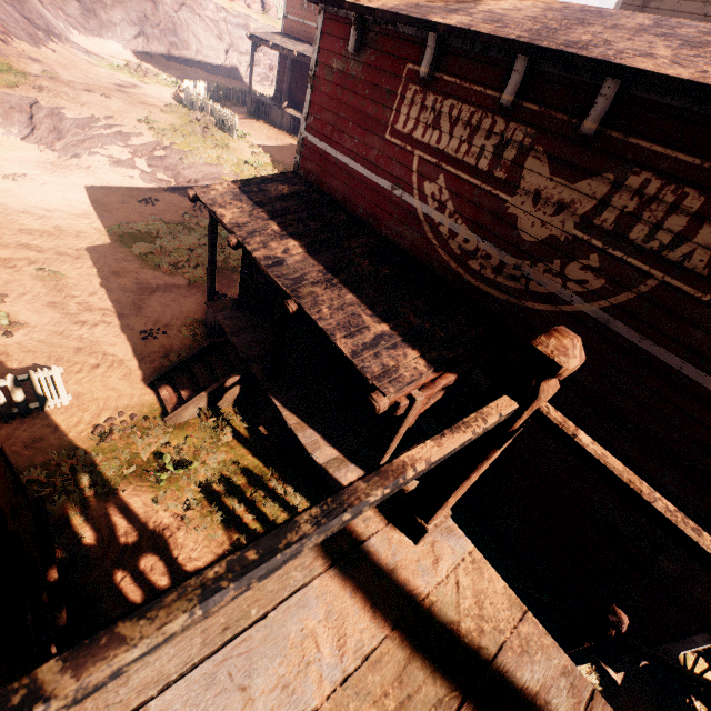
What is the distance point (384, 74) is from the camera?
5754 millimetres

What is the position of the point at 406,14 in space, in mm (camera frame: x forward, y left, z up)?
(4961, -705, 4752)

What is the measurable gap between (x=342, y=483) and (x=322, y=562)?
15.9ft

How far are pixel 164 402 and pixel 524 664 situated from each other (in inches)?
296

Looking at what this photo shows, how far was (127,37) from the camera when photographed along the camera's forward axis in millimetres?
27953

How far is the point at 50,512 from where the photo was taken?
5.19 metres

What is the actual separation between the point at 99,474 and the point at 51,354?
3383 millimetres

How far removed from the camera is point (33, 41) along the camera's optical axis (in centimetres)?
1841

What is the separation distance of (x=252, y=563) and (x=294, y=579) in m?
1.02

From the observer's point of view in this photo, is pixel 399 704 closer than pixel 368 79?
Yes

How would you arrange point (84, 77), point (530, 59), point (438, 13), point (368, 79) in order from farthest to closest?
point (84, 77), point (368, 79), point (438, 13), point (530, 59)

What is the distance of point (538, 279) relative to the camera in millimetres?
4652

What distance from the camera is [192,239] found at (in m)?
12.7

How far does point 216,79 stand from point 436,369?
125 feet

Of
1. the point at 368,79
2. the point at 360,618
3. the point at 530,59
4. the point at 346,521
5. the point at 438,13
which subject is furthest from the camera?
the point at 368,79

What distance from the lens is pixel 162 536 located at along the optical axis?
5.66 metres

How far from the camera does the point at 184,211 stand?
14.4 m

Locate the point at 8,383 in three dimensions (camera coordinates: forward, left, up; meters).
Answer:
(5.94, 5.80, -0.47)

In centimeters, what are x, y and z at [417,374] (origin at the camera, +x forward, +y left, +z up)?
(430, -75, -24)

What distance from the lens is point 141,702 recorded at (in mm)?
1071

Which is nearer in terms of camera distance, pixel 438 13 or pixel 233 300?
pixel 438 13

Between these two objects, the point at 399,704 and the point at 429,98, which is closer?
the point at 399,704

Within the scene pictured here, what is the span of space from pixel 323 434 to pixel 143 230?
34.6 ft
